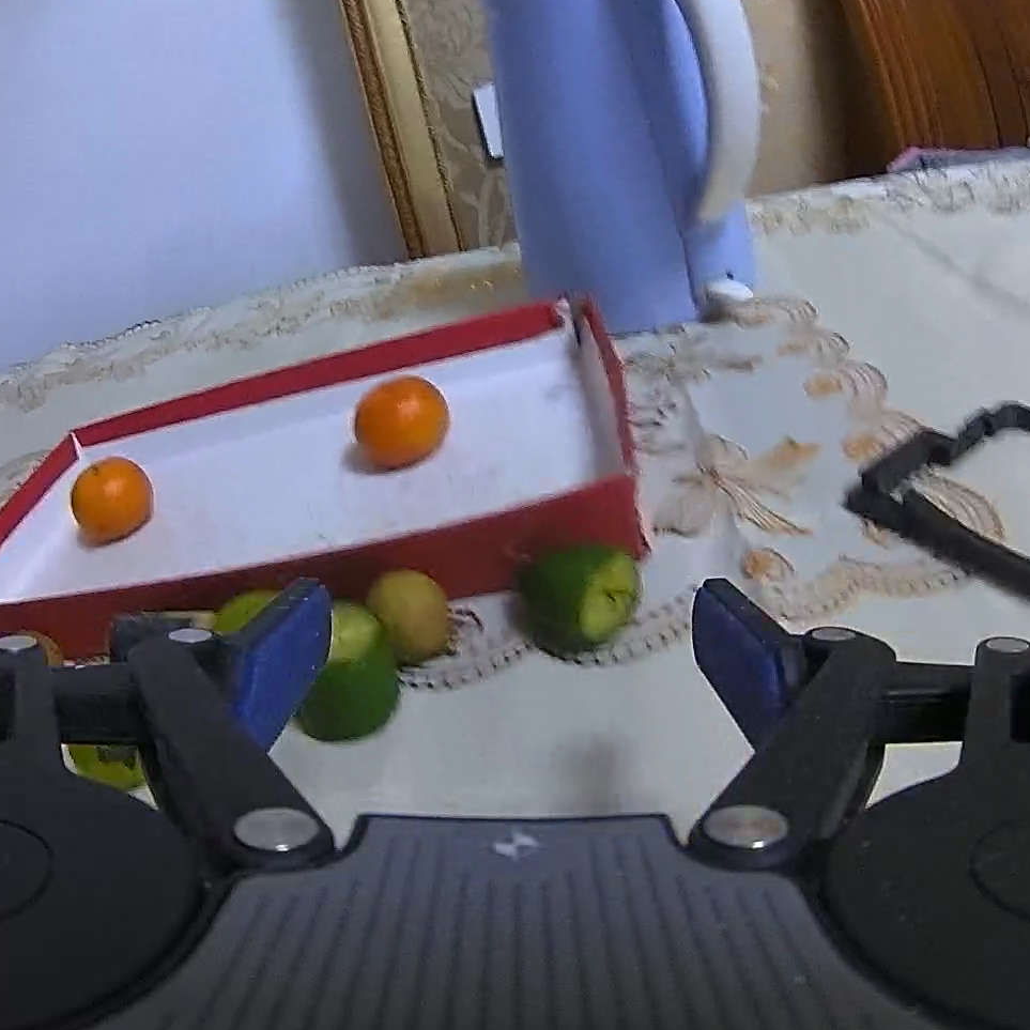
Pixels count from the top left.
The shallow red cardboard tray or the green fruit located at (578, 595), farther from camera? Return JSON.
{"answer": "shallow red cardboard tray"}
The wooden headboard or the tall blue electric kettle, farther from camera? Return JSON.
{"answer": "wooden headboard"}
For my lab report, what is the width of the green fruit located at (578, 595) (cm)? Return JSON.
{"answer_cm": 3.7}
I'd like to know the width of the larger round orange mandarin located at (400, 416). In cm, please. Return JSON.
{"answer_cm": 4.4}
